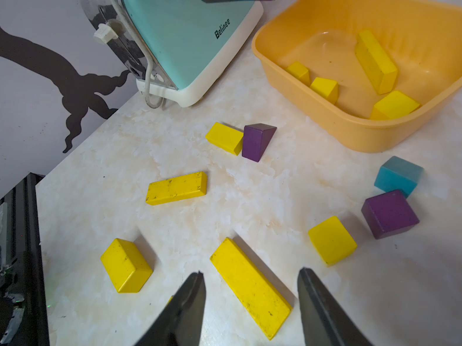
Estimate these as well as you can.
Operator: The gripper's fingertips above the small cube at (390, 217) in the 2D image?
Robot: No.
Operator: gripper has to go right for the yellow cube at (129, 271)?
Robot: no
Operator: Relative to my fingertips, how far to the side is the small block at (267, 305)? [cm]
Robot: About 1.4 cm right, I think.
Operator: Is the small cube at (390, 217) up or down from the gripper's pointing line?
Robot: In the tool frame, the vertical direction toward the small cube at (390, 217) is down.
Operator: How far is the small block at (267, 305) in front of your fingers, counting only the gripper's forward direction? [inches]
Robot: 1.8 in in the pointing direction.
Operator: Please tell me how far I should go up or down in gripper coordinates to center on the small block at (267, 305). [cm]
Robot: For the arm to point straight at the small block at (267, 305), its up/down shift in the gripper frame is 9.5 cm down.
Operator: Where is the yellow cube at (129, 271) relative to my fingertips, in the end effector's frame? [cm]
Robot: It's 13.9 cm left, 10.9 cm down and 8.9 cm forward.
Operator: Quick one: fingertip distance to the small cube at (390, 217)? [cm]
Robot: The small cube at (390, 217) is 13.9 cm away.
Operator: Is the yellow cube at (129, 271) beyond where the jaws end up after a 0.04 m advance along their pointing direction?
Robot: yes
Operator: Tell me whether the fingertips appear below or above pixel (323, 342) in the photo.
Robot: The fingertips appear above pixel (323, 342) in the photo.
